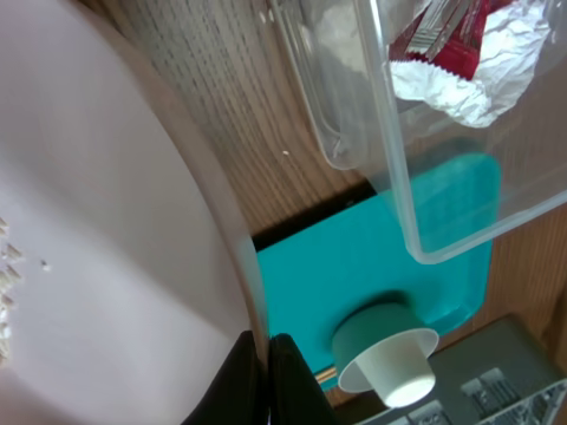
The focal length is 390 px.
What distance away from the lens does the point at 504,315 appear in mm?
583

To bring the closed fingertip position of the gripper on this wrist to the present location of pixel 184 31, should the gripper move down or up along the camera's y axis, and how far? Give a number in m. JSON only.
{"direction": "up", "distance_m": 0.126}

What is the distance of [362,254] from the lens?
35.9cm

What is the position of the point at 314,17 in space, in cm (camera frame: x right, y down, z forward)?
(1.5, -9.8, 19.3)

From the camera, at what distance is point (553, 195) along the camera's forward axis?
209mm

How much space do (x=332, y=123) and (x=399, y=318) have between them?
0.252 m

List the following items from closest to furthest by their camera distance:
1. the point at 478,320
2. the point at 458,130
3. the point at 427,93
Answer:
the point at 427,93, the point at 458,130, the point at 478,320

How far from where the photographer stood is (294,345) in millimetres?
84

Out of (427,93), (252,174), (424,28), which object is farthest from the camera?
(252,174)

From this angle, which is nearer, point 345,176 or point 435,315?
point 345,176

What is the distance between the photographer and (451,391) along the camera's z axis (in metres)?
0.561

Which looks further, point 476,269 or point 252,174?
point 476,269

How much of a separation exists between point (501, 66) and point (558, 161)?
0.223 ft

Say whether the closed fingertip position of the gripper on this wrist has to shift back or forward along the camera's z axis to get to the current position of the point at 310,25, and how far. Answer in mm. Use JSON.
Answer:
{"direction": "forward", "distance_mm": 105}

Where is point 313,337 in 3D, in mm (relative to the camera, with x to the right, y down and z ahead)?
(33, 139, 428)

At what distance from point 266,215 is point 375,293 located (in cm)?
18.4

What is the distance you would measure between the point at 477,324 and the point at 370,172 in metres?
0.396

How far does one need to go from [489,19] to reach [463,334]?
1.578 ft

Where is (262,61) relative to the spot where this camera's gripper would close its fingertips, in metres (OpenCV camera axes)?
(-0.007, -0.119, 0.121)

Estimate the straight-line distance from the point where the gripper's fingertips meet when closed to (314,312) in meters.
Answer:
0.310

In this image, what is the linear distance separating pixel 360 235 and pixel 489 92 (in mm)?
147

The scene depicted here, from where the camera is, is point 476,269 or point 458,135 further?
point 476,269

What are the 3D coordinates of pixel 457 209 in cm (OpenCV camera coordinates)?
(16.2, -0.3, 36.4)

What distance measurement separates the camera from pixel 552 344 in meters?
0.704

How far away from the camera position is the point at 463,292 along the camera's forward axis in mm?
476

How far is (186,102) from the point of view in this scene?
8.45 inches

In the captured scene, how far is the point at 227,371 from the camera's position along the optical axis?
0.071m
